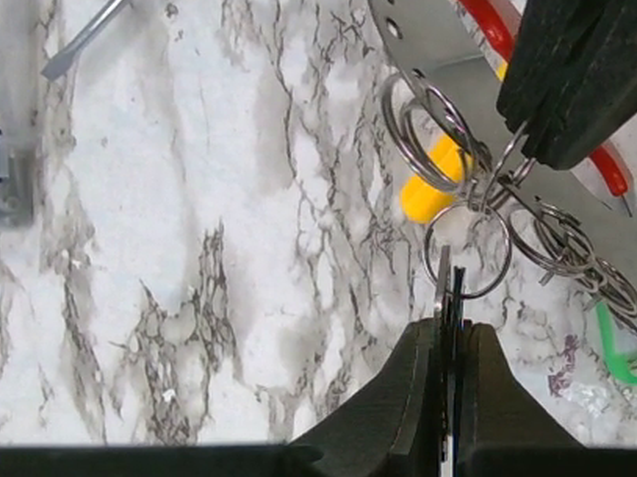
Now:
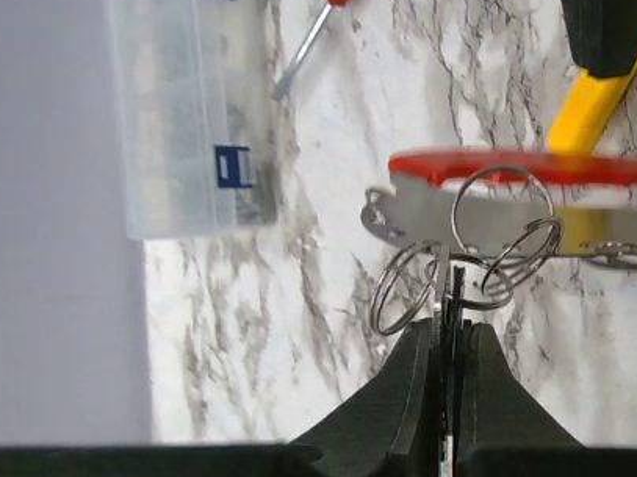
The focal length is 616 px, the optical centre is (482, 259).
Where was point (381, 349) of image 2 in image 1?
[169, 395]
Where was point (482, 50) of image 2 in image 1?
[331, 78]
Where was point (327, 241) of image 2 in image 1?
[106, 260]
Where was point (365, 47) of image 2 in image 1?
[181, 39]
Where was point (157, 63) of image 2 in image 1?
out of view
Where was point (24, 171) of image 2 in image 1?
out of view
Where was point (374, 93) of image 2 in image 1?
[188, 95]
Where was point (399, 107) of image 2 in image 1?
[220, 119]
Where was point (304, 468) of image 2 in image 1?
on the gripper
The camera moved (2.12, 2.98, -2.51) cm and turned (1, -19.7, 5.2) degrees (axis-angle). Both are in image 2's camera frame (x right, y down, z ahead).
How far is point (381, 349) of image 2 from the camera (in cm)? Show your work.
In image 1: (169, 395)
Lens distortion: small
With the camera's turn undone = (169, 395) rotated by (-1, 19.7, -5.2) degrees = (415, 409)
Parallax in y = 409 - 349 = 60 px
Pixels from centre = 409 - 259 = 150 px
Depth = (focal length * move down - pixels from centre * move ahead) / parallax = (616 * 2.98 - 150 * (-2.51)) / 60 = (1835.68 - (-376.5)) / 60 = 2212.18 / 60 = 36.9 cm
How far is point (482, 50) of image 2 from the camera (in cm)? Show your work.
In image 1: (331, 78)
Lens distortion: small
With the camera's turn undone = (331, 78) rotated by (-1, 19.7, -5.2) degrees = (531, 99)
Parallax in x = 531 - 482 = 49 px
Pixels from centre = 531 - 482 = 49 px
Depth = (focal length * move right - pixels from centre * move ahead) / parallax = (616 * 2.12 - 49 * (-2.51)) / 49 = (1305.92 - (-122.99)) / 49 = 1428.91 / 49 = 29.2 cm
